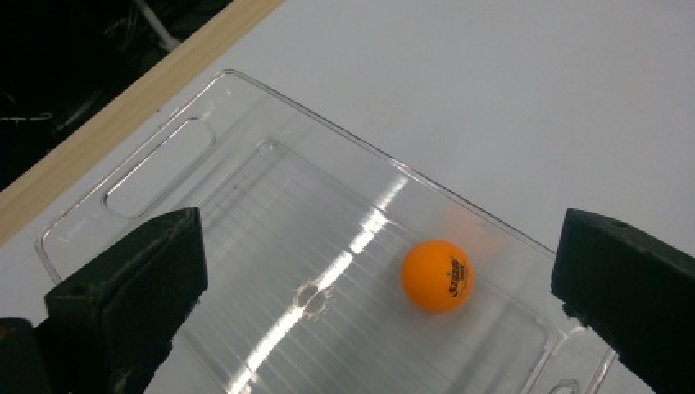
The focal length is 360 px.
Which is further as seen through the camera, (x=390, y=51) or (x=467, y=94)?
(x=390, y=51)

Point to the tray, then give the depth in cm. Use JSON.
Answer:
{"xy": [328, 130], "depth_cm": 29.4}

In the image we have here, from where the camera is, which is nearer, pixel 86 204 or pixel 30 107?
pixel 86 204

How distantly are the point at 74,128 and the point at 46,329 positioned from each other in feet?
5.088

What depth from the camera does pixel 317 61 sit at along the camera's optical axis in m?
0.334

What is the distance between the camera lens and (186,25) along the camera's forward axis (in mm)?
1556

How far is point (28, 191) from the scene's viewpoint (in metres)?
0.348

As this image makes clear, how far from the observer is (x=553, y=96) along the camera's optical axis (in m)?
0.268

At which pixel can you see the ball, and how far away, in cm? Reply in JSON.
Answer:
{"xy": [438, 274], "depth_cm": 18.2}

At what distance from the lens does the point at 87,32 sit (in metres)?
1.089

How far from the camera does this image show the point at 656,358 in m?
0.065

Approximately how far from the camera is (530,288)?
21.1cm

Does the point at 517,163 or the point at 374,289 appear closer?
the point at 374,289

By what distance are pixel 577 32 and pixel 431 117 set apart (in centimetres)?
14.5

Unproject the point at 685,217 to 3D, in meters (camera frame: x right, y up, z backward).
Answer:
(0.205, -0.013, -0.212)

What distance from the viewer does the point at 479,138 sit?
263 mm

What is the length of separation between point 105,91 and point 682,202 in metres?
1.532

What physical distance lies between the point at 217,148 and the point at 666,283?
0.302 metres

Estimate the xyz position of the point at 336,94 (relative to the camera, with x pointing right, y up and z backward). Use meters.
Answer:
(-0.008, 0.089, -0.310)
